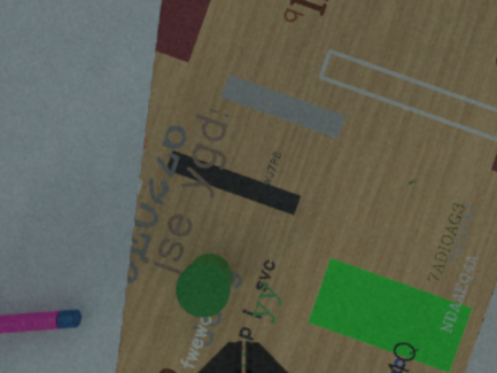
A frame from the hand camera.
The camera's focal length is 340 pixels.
How would the gripper need to translate, in its own coordinates, for its tips to touch the cylinder near x=204, y=286 (millimetres)? Reply in plain English.
=> Estimate: 24 millimetres left, 8 millimetres up and 70 millimetres forward.
Along the line the hand is pointing, how far ahead of the fingertips does the surface at x=288, y=289 lie (millimetres)? Reply in plain English.
=> It's 121 millimetres.
Relative to the gripper's current aim, how far over and up or down is the surface at x=388, y=224 (millimetres)? Reply in plain English.
=> 109 millimetres right and 42 millimetres up, then it's aligned.
tcp to the surface at x=8, y=2 along the approach axis, how far
(Unit: millimetres) Reply in plain English.
=> 124 millimetres from the fingertips.
